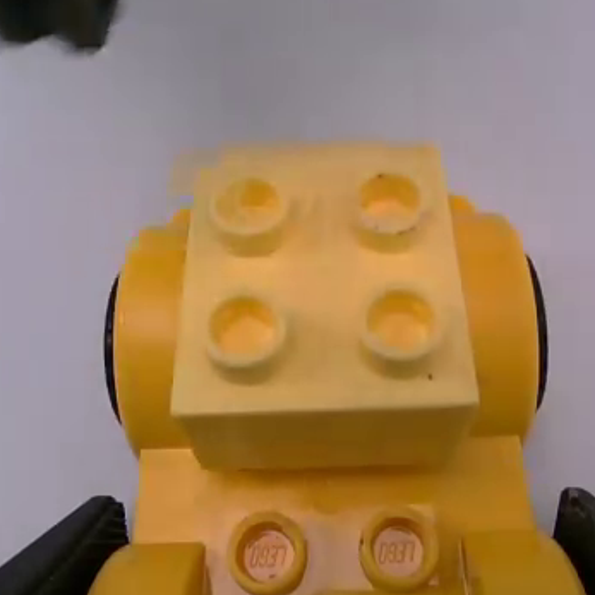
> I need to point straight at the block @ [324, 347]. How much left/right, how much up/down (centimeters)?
left 0.2 centimetres, then up 3.5 centimetres
